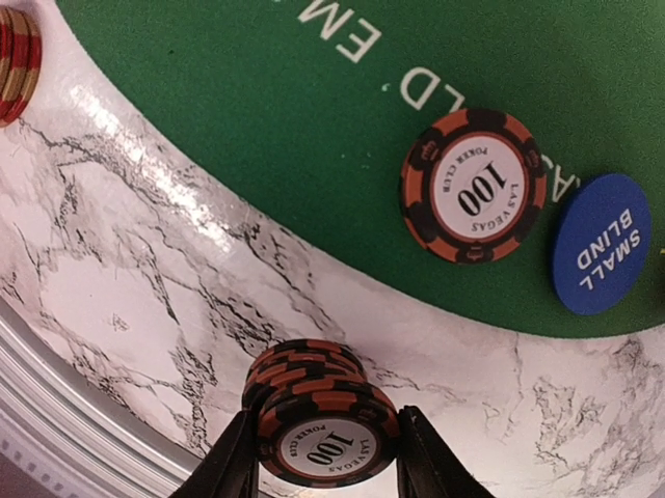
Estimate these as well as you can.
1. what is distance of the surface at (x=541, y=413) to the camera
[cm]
12.4
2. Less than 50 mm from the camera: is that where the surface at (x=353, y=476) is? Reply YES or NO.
NO.
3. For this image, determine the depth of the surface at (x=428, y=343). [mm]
107
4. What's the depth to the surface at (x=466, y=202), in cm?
8.3
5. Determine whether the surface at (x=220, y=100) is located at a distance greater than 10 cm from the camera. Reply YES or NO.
NO.
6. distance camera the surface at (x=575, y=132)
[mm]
84
